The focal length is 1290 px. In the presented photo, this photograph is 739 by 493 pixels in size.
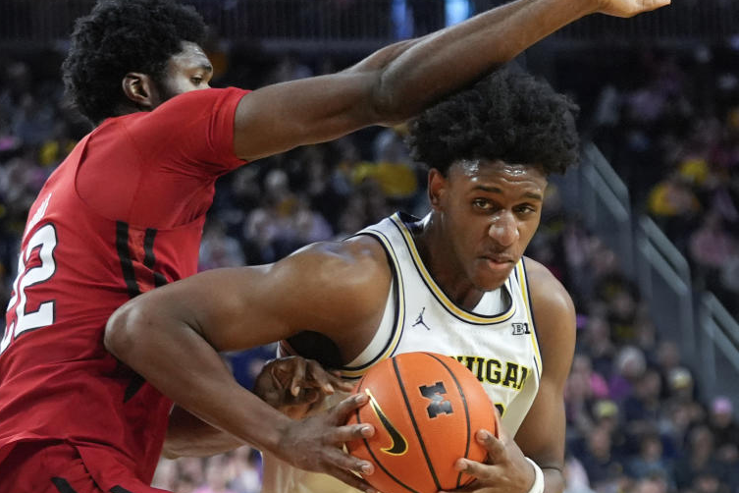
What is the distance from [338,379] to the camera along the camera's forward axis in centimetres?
341

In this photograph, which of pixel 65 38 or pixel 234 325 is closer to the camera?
pixel 234 325

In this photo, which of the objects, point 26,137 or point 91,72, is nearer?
point 91,72

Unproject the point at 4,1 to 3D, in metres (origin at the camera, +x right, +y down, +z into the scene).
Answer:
(-4.40, -2.96, 15.43)

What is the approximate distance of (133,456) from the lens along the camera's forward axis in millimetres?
3258

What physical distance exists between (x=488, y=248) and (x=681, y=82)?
14.1 meters

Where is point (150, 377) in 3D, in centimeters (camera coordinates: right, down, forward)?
(-53, 32, 313)

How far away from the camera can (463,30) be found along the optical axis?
3.24 metres

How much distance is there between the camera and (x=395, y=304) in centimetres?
346

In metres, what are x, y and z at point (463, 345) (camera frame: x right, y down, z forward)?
(0.26, 0.27, 3.55)

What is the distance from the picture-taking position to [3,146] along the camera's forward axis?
12.7 metres

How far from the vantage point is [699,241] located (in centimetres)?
1397

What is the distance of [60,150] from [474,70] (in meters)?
9.86

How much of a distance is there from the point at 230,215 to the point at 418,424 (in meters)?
9.60

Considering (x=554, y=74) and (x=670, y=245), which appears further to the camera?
(x=554, y=74)

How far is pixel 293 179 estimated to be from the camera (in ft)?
43.8

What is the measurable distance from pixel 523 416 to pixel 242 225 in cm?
870

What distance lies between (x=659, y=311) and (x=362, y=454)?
11169 mm

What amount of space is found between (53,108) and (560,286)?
10631 millimetres

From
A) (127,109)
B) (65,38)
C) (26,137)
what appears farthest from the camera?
(65,38)

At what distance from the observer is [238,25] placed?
1638 centimetres

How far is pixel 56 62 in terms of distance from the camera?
15336 millimetres

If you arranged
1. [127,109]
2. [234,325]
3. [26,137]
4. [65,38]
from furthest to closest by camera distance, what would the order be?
1. [65,38]
2. [26,137]
3. [127,109]
4. [234,325]
